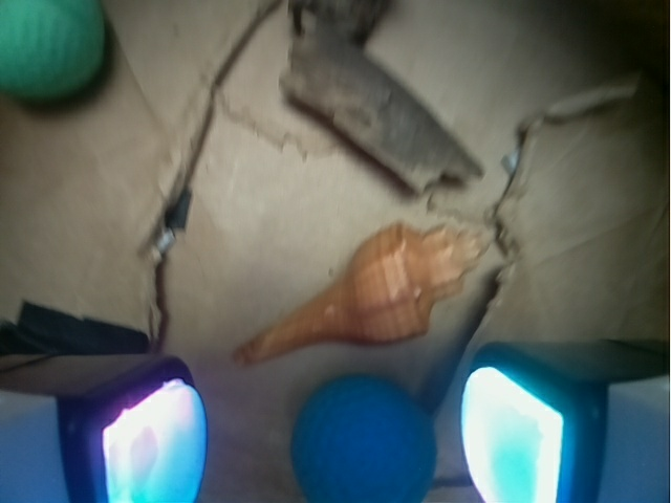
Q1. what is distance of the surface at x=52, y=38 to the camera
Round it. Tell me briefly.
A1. 8 cm.

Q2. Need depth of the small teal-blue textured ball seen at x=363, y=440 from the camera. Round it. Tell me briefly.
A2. Roughly 9 cm.

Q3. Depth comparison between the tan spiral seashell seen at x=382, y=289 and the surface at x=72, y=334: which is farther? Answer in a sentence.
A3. The surface at x=72, y=334 is further away.

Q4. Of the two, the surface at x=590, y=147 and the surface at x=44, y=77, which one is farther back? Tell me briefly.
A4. The surface at x=590, y=147, I'd say.

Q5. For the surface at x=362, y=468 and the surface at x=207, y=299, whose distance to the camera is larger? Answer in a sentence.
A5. My answer is the surface at x=207, y=299.

